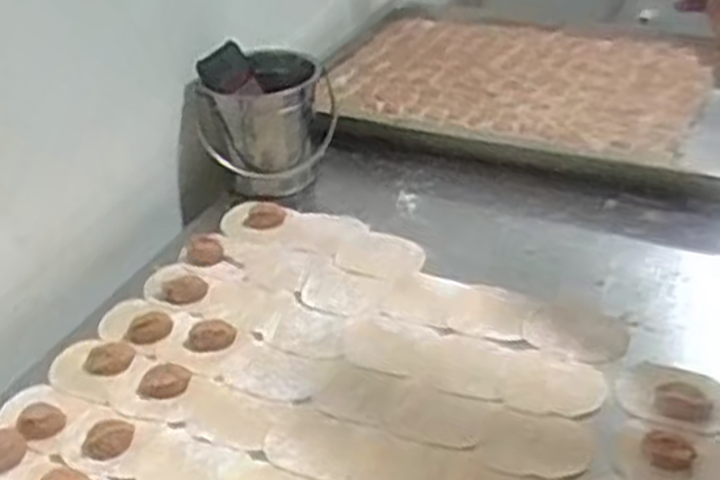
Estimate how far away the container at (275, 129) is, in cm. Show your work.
Opposite edges: (266, 48), (266, 199)
Actual span ≈ 17.5 cm
Span in the image = 199 - 48 = 151 px
Focal length ≈ 980 px
Depth = focal length · actual span / span in the image = 980 · 17.5 / 151 = 113.6 cm
